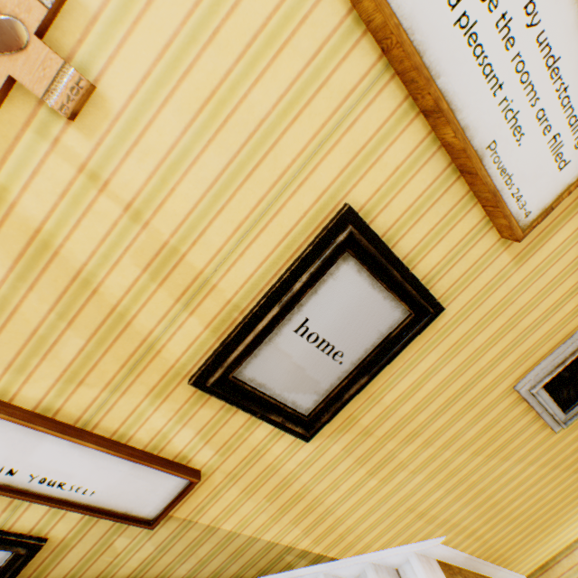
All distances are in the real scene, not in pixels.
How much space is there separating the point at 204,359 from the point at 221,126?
91 centimetres

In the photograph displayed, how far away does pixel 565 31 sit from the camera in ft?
3.21

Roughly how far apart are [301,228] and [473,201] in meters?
0.78

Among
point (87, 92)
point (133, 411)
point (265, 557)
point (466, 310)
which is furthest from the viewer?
point (265, 557)

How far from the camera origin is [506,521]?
2637 millimetres

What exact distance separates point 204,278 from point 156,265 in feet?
0.58

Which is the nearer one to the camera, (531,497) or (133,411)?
(133,411)

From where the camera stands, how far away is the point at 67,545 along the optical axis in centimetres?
152

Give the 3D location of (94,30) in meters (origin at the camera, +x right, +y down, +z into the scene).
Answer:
(-0.53, -0.71, 0.79)

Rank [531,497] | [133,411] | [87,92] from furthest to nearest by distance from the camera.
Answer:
[531,497]
[133,411]
[87,92]

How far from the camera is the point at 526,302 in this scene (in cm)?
158

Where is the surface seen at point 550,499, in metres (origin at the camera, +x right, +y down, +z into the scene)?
(2.42, 1.95, 2.67)

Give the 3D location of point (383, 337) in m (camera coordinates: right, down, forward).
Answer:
(0.46, 0.24, 1.42)

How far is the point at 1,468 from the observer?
1214 millimetres

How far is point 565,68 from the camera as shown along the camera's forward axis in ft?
3.37

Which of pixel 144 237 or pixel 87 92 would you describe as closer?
pixel 87 92

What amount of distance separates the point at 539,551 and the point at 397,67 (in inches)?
189

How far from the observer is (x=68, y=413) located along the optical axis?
48.0 inches

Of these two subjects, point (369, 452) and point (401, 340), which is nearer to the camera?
point (401, 340)

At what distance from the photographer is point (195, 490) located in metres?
1.57

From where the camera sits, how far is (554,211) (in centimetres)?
138

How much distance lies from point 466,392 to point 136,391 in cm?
183

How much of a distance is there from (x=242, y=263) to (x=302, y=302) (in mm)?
308
